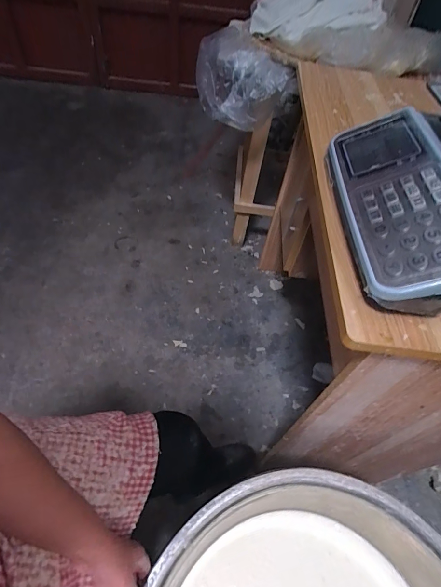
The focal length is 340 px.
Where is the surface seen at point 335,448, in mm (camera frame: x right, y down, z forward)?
(237, 322, 704)

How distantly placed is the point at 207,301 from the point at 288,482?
757 mm

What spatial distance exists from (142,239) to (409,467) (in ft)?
3.81

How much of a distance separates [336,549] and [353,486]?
0.14m

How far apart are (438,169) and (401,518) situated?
535 millimetres

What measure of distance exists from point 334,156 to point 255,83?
0.45 metres

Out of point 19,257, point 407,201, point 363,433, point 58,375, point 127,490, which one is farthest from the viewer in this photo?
point 19,257

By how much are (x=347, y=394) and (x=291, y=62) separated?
781 mm

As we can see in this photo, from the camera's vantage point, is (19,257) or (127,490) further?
(19,257)

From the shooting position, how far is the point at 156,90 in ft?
6.88

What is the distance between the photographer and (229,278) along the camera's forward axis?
130.4 centimetres

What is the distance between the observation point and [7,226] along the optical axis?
4.914 feet

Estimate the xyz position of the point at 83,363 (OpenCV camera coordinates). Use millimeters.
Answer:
(-426, 218, 1060)

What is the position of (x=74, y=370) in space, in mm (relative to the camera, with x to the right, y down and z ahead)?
(-449, 238, 1045)

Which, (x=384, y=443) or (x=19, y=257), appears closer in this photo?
(x=384, y=443)

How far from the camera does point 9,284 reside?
1267 millimetres

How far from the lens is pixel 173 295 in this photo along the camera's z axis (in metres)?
1.26

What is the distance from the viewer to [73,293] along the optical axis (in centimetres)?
125.4

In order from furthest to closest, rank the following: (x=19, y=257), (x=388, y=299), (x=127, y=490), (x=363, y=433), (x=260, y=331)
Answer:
1. (x=19, y=257)
2. (x=260, y=331)
3. (x=363, y=433)
4. (x=127, y=490)
5. (x=388, y=299)

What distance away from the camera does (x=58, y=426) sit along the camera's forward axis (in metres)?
0.47

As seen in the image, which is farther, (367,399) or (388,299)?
(367,399)

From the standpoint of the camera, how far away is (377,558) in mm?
599

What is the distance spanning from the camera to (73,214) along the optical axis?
154.7 cm
